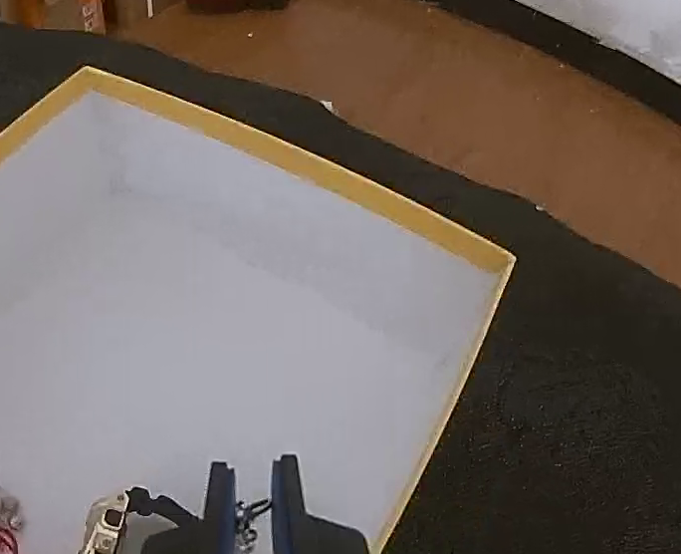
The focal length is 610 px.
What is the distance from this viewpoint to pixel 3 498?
0.253m

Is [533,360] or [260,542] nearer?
[260,542]

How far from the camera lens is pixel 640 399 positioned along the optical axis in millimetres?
356

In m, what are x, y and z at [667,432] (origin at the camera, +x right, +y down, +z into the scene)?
(0.214, 0.094, 0.345)

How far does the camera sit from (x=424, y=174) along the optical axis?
0.440 metres

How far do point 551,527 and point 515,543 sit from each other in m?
0.024

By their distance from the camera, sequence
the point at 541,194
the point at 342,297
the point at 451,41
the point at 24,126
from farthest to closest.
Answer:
the point at 451,41 > the point at 541,194 > the point at 342,297 > the point at 24,126

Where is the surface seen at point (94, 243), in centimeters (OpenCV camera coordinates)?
(-14.9, -2.2, 35.1)

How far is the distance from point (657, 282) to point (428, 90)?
92.6 centimetres

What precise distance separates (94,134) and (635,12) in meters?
1.363

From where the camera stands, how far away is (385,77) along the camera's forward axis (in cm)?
125.9

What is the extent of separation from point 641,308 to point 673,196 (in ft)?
3.240

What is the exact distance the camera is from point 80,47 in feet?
1.569

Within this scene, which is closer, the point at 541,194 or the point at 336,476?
the point at 336,476

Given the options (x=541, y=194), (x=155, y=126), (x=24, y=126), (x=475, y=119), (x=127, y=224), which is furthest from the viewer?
(x=475, y=119)

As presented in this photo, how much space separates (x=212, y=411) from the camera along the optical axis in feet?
0.995

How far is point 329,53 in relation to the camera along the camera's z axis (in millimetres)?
1280

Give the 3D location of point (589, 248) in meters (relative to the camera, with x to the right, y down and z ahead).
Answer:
(0.184, -0.023, 0.423)

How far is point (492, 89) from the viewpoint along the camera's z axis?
4.259ft

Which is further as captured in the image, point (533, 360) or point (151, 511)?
point (533, 360)

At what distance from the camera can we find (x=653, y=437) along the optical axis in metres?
0.341

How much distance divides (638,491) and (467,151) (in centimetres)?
92.1

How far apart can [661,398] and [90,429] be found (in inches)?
13.79
